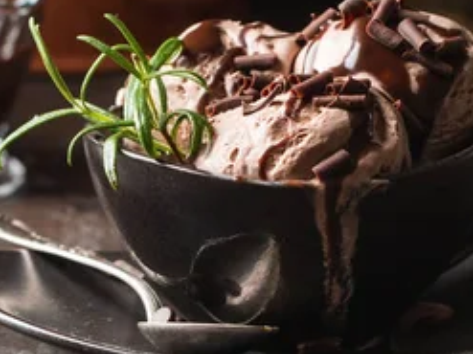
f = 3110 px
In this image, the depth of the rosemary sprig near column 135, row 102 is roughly 0.718m.
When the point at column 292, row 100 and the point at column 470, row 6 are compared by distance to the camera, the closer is the point at column 292, row 100.
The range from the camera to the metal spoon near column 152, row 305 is 0.740m.
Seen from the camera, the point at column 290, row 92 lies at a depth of 0.714m.
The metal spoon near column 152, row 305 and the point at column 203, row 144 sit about 0.047m from each other.
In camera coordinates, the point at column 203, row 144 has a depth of 0.718m.
